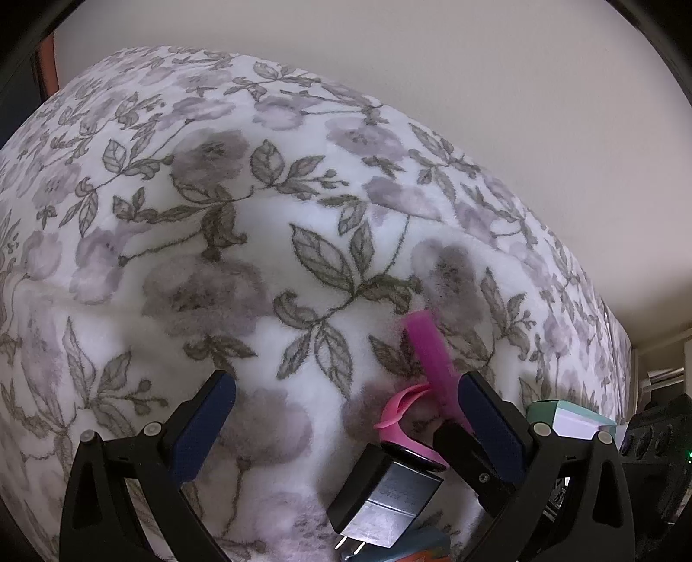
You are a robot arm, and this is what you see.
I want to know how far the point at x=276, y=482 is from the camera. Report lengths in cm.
11.4cm
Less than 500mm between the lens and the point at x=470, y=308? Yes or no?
Yes
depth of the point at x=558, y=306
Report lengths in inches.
9.0in
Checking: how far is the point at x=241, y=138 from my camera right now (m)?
0.177m
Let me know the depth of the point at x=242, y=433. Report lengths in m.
0.119m
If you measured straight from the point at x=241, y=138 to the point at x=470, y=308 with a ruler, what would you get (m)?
0.227m
